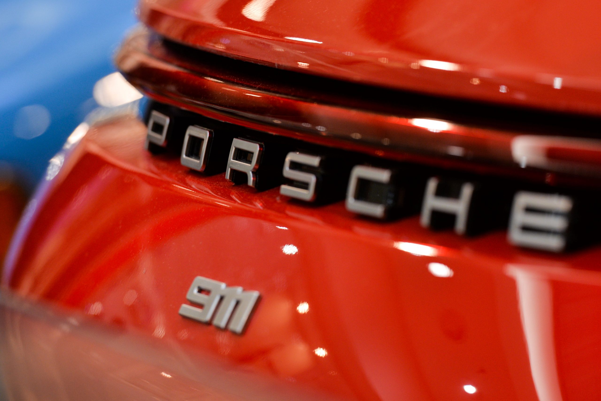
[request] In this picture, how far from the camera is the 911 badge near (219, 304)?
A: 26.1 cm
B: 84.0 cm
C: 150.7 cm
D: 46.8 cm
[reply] B
